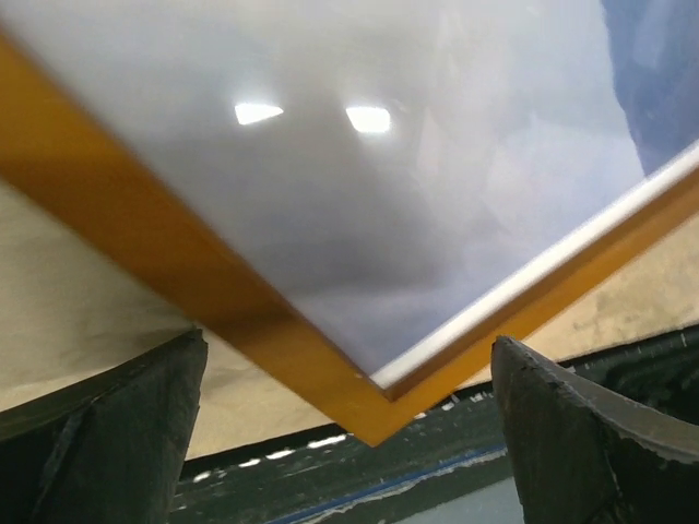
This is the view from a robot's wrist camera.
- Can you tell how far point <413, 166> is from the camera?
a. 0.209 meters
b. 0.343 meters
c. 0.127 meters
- c.
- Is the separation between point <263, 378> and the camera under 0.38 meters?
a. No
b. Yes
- b.
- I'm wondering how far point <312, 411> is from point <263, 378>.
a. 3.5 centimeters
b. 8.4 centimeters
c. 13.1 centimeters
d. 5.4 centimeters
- a.
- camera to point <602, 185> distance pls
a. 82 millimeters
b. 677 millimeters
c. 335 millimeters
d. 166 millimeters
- d.
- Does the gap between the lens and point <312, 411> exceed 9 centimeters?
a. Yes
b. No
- a.
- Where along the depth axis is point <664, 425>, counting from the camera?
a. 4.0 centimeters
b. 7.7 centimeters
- b.
